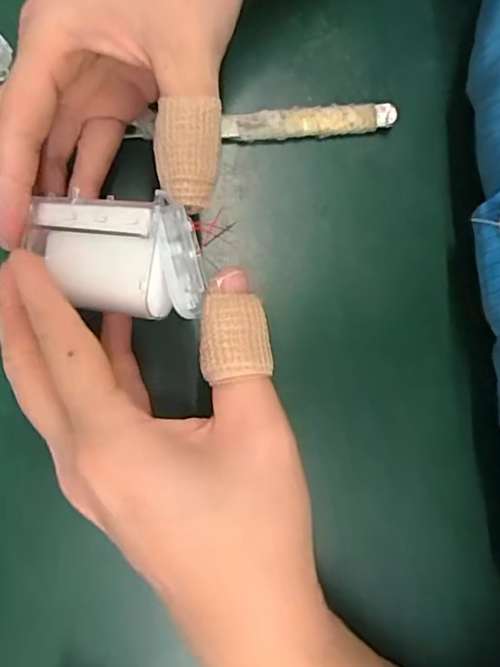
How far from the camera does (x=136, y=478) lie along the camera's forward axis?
14.5cm

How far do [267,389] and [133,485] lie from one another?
0.162ft

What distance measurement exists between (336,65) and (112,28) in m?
0.125

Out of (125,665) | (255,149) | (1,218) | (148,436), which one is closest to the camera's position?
(148,436)

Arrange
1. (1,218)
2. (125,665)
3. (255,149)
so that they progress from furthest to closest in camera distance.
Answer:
(255,149)
(125,665)
(1,218)

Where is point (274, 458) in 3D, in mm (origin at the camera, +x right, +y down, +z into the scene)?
(6, 36, 159)

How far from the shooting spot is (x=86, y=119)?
207 mm

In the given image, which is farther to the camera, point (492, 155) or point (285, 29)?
point (285, 29)

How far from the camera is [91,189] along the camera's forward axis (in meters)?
0.211

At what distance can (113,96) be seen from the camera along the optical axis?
20.6 cm

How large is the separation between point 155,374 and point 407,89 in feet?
0.581

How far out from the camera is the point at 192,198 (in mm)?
177

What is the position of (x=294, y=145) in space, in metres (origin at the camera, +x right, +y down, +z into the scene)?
(0.019, -0.088, 0.249)

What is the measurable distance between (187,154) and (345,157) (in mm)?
108

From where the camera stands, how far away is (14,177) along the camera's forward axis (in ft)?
0.577

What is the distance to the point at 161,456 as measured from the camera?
146 millimetres

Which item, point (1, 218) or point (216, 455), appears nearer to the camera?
point (216, 455)

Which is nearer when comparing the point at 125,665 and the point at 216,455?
the point at 216,455

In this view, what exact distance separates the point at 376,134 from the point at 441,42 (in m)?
0.059

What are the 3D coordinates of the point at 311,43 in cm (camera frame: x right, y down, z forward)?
(2.8, -13.9, 25.5)

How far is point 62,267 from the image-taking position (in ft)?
0.594

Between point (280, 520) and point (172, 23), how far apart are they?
158mm

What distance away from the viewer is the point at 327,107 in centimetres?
24.7
